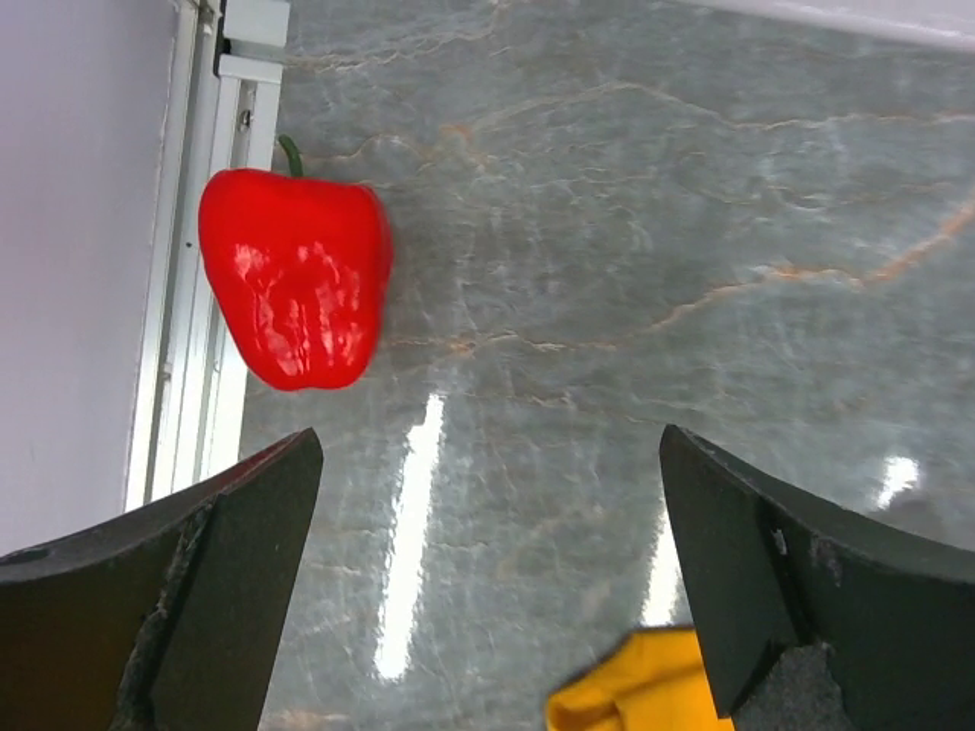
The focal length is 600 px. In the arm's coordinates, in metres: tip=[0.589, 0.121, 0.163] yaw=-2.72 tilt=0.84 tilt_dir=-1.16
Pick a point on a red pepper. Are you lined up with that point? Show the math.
Red pepper: pixel (297, 282)
Going straight down, the gripper lands at: (490, 395)
Offset right in the picture ≈ -0.072 m
Offset up in the picture ≈ 0.049 m
Picture right, in the arm's axes = (cos(yaw), sin(yaw)) = (cos(-2.72), sin(-2.72)) = (-0.912, -0.409)
Picture up, in the arm's axes = (-sin(yaw), cos(yaw)) = (0.409, -0.912)
Move = offset right × picture right + offset up × picture up = -0.072 × (-0.912, -0.409) + 0.049 × (0.409, -0.912) = (0.086, -0.015) m
New position = tip + move = (0.589, 0.121) + (0.086, -0.015) = (0.675, 0.106) m
Length of the move = √(0.086² + (-0.015)²) = 0.087 m
Lined up (within 0.02 m)? 0.087 ≥ 0.02, so no
